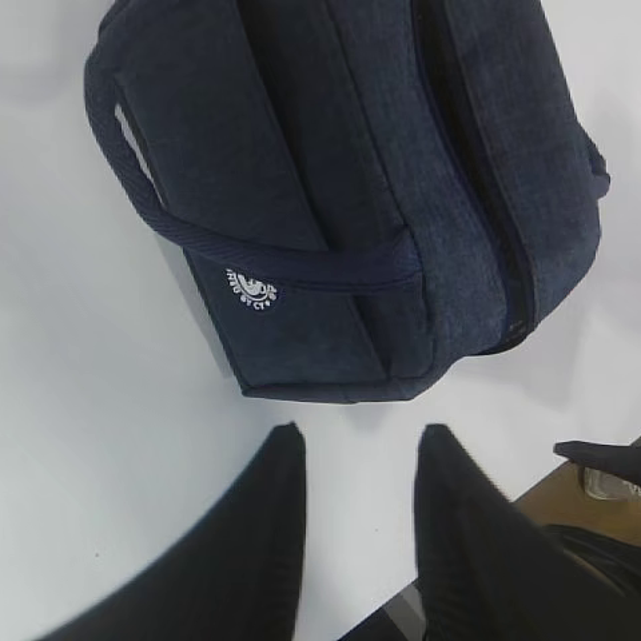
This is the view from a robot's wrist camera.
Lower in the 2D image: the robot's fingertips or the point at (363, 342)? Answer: the robot's fingertips
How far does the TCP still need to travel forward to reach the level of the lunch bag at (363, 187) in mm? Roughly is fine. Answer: 133
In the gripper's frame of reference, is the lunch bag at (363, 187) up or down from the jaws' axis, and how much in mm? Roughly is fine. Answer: up 29
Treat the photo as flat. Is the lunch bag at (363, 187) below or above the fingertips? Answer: above
